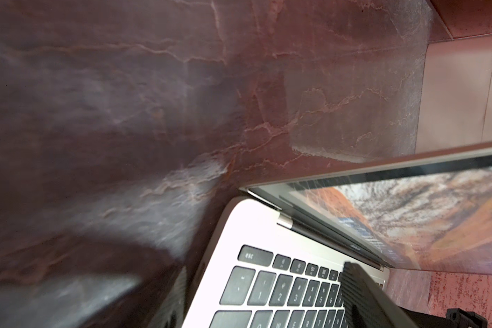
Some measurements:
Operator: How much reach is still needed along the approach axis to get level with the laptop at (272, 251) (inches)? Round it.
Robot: about 1 inch
